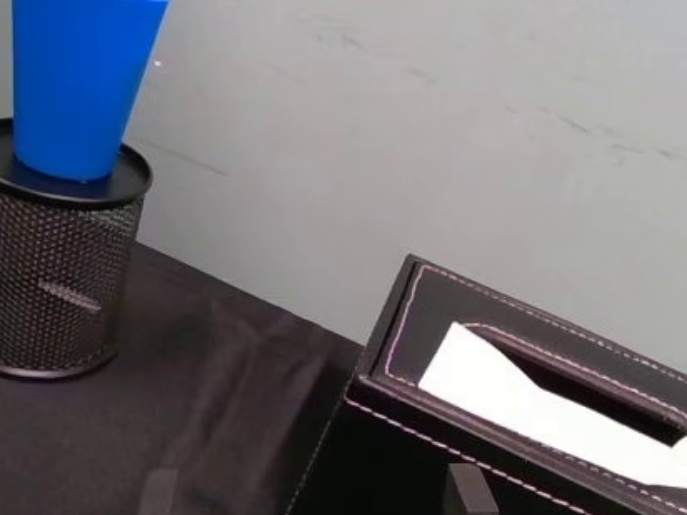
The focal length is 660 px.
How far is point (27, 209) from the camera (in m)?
0.265
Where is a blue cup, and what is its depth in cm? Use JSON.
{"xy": [85, 19], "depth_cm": 24.4}
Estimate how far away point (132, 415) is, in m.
0.310
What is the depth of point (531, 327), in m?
0.295
